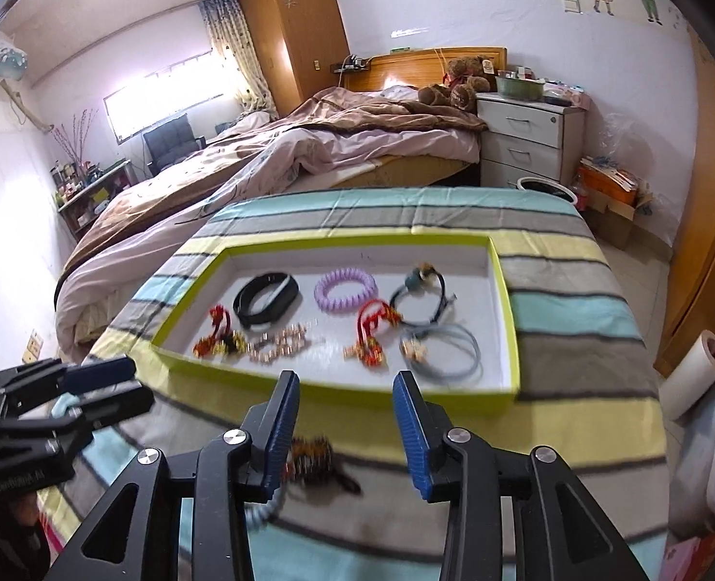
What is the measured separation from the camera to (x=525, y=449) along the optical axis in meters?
0.14

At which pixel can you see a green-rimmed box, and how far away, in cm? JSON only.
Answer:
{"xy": [346, 390], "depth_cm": 16.0}

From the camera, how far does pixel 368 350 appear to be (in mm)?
204

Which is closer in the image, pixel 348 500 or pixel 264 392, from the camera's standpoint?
pixel 348 500

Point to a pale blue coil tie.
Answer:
(262, 513)

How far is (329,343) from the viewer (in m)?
0.22

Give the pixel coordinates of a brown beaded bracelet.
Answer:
(313,457)

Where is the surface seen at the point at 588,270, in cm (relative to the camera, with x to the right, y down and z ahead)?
(22.9, -2.3, 22.9)

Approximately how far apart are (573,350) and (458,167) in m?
1.15

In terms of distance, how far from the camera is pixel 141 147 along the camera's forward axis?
1.97 m

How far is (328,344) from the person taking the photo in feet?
0.72

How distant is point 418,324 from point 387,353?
0.108 feet

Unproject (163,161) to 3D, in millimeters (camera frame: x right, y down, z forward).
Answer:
(-1649, -1143, 1996)

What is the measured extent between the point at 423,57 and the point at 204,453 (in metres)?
2.09

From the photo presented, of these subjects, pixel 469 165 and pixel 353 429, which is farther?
pixel 469 165

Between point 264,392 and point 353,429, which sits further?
point 264,392

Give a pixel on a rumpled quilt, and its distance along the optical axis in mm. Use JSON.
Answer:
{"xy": [327, 140], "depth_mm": 883}

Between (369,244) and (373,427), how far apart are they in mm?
166

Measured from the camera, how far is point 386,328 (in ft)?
0.73

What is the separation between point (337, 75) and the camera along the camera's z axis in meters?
2.02

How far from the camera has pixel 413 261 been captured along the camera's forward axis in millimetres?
271

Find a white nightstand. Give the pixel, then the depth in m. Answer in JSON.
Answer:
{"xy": [525, 136], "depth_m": 0.918}
